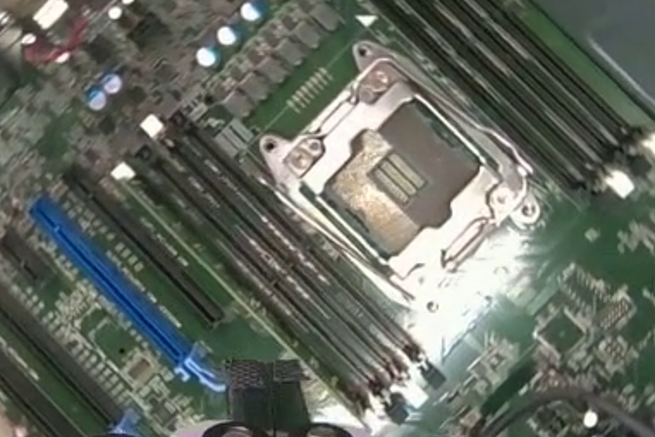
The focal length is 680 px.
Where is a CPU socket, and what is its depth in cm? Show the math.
Pixel: (394, 169)
Opposite edges: (332, 104), (474, 248)
Size in the image = √((474 − 332)² + (248 − 104)²) = 202 px
Real size ≈ 8.3 cm
Distance from the camera = focal length × real size / size in the image = 680 × 8.3 / 202 = 27.9 cm
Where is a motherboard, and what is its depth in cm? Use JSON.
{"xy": [303, 138], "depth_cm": 28.2}
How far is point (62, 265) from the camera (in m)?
0.291
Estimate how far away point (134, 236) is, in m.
0.279
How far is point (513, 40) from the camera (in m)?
0.280
